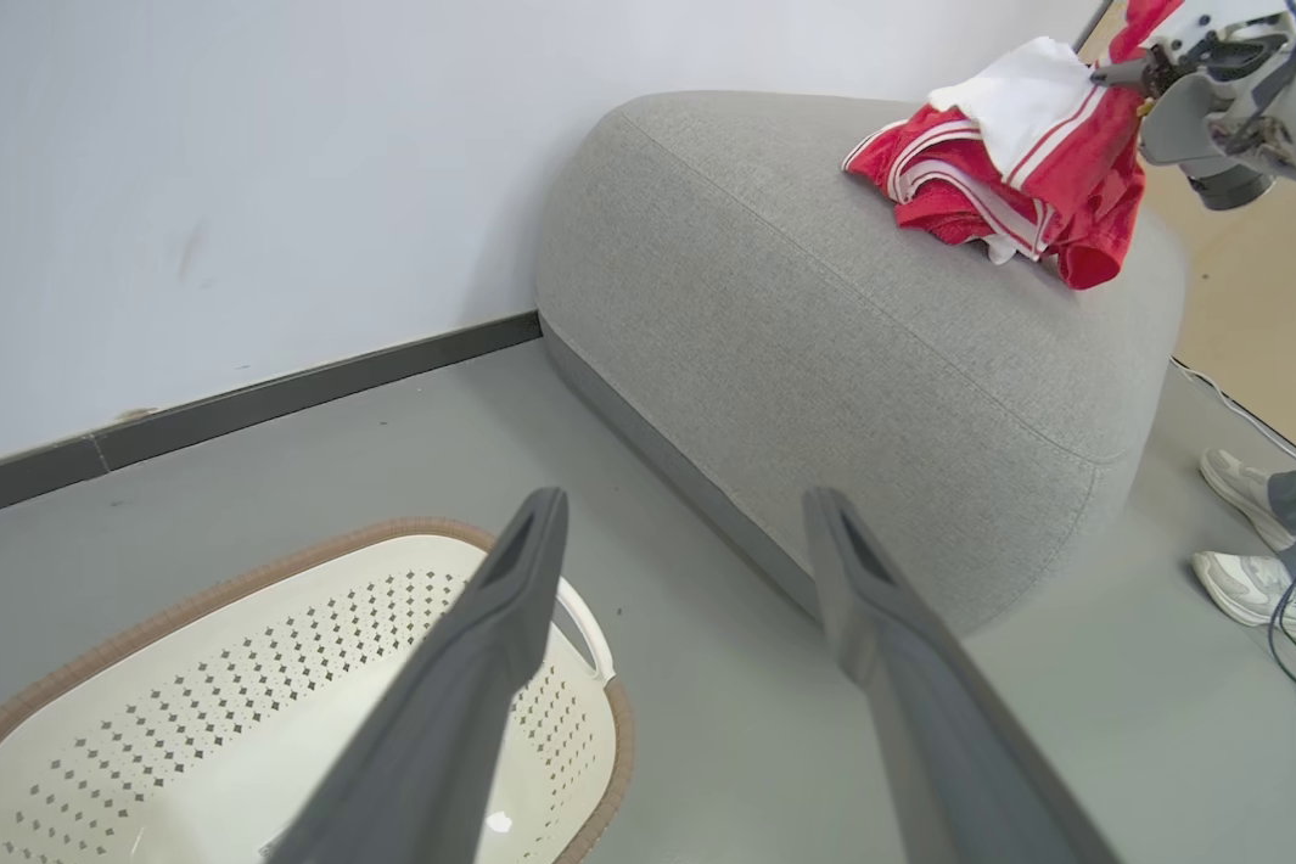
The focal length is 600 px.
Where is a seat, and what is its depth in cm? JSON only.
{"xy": [831, 329], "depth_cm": 43.2}
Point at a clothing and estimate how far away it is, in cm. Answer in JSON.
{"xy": [1015, 169], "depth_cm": 39.5}
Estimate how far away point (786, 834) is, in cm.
46.9
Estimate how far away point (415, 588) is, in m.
0.41
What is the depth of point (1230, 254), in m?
1.36
